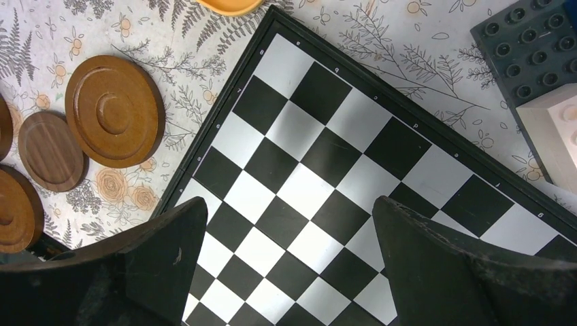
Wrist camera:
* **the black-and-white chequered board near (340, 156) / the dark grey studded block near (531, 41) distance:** 15 cm.
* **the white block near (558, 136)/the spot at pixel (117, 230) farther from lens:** The spot at pixel (117, 230).
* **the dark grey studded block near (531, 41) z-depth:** 19 cm.
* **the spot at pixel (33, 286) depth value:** 5 cm.
